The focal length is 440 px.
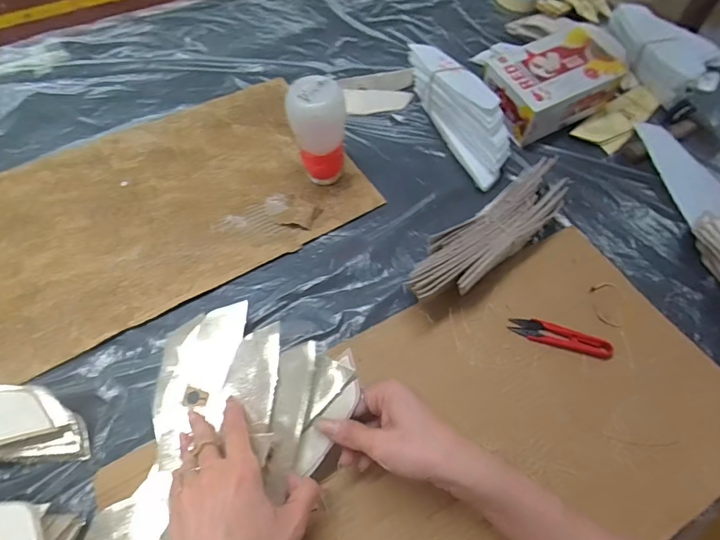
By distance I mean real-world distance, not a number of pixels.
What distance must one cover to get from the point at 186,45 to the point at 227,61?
0.084m

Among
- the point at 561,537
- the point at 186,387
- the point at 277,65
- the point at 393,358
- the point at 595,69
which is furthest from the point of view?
the point at 277,65

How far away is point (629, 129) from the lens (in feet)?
2.133

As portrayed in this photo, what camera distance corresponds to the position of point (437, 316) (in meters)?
0.479

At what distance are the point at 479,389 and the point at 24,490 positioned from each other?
41.8 centimetres

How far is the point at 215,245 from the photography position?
51.7cm

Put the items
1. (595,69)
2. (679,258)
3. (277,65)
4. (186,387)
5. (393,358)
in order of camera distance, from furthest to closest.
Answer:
(277,65) → (595,69) → (679,258) → (393,358) → (186,387)

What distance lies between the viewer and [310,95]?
1.558 ft

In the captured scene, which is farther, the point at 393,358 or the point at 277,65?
the point at 277,65

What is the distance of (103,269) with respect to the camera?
1.631ft

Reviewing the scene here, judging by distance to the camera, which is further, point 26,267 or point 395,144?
point 395,144

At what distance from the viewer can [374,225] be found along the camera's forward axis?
21.40 inches

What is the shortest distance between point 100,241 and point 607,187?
640mm

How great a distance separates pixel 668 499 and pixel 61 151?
773 millimetres

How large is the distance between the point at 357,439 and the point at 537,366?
0.210 m

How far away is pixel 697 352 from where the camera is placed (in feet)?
1.511

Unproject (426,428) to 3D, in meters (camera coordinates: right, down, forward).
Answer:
(0.050, 0.120, 0.336)

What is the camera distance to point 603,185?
0.593 m

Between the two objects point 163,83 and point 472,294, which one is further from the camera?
point 163,83

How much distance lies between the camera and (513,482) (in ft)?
1.045

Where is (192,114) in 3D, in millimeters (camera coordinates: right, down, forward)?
(-237, -220, 629)

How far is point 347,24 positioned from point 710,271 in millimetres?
652

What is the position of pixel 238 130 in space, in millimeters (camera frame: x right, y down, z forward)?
(-168, -193, 615)
